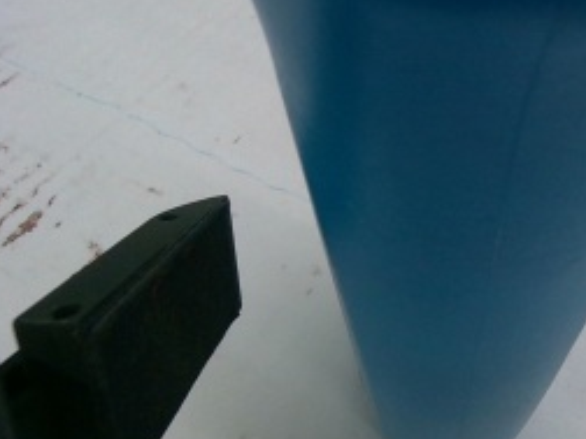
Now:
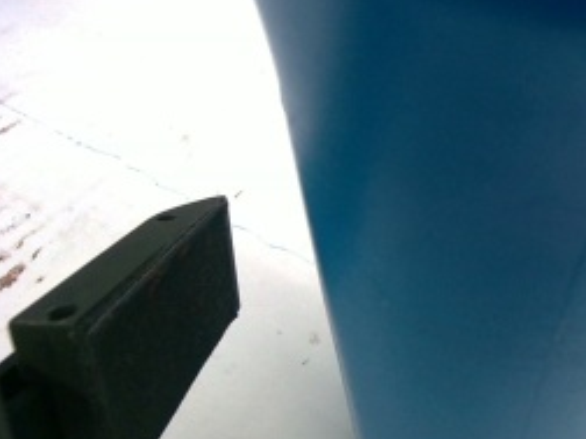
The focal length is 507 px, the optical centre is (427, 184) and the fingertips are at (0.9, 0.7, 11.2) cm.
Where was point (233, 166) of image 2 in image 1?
[231, 111]
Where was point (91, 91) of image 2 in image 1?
[85, 42]
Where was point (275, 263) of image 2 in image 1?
[276, 204]
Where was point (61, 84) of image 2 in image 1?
[55, 35]
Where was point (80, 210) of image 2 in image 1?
[87, 158]
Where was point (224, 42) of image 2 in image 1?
out of view
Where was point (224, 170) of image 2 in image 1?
[222, 116]
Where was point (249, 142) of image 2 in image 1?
[245, 88]
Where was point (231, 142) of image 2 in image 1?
[227, 88]
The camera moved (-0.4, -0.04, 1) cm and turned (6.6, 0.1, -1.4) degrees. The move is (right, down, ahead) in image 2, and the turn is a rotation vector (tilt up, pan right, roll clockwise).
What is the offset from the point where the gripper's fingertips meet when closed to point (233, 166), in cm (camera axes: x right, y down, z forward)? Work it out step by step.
Match in image 1: (231, 111)
Lens distortion: small
Without the rotation = (231, 111) rotated by (-6.6, -0.1, 1.4) degrees = (233, 165)
Parallax in y = 165 − 166 = -1 px, too small to triangulate
Depth by eye ≈ 22.4 cm
Right of the camera = (x − centre x) × depth / focal length = (233 − 427) × 22.4 / 507 = -8.6 cm
Down from the camera = (y − centre y) × depth / focal length = (166 − 184) × 22.4 / 507 = -0.8 cm
Offset = (right, down, depth) − fingertips = (-8.6, -0.8, 22.4) − (0.9, 0.7, 11.2) = (-9.5, -1.5, 11.2) cm
Would closing now pinch that exact spot? no
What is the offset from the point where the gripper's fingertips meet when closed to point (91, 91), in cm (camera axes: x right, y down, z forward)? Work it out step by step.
Match in image 1: (85, 42)
Lens distortion: small
Without the rotation = (85, 42) rotated by (-6.6, -0.1, 1.4) degrees = (95, 95)
Parallax in x = 95 − 91 = 4 px, too small to triangulate
Depth by eye ≈ 25.9 cm
Right of the camera = (x − centre x) × depth / focal length = (91 − 427) × 25.9 / 507 = -17.2 cm
Down from the camera = (y − centre y) × depth / focal length = (91 − 184) × 25.9 / 507 = -4.8 cm
Offset = (right, down, depth) − fingertips = (-17.2, -4.8, 25.9) − (0.9, 0.7, 11.2) = (-18.1, -5.5, 14.7) cm
Would closing now pinch that exact spot? no
